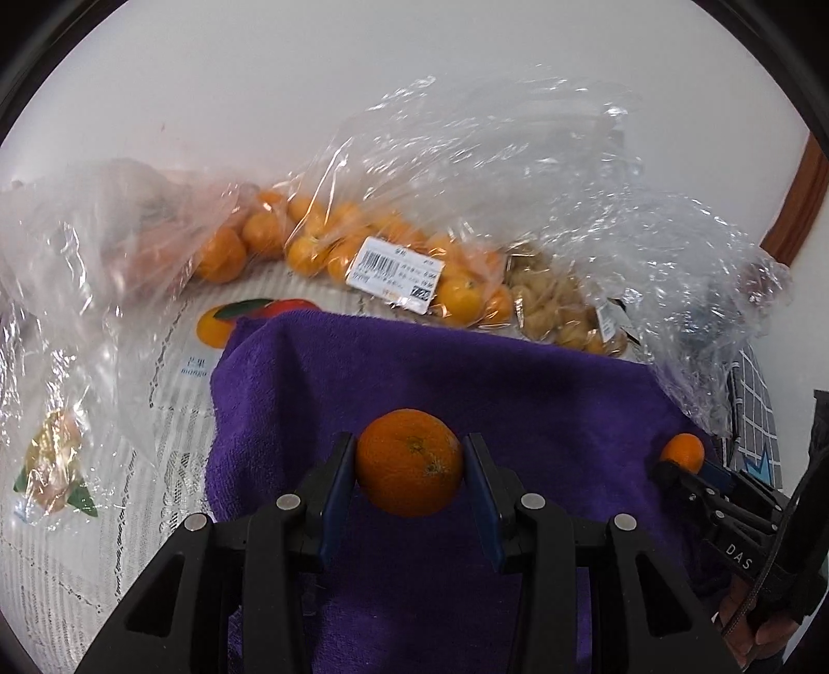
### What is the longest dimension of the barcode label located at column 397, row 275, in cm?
5.8cm

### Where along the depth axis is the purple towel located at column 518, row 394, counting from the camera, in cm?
18.4cm

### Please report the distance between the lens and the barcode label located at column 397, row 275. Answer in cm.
20.4cm

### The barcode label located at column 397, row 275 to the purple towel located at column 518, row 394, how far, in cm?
10.8cm

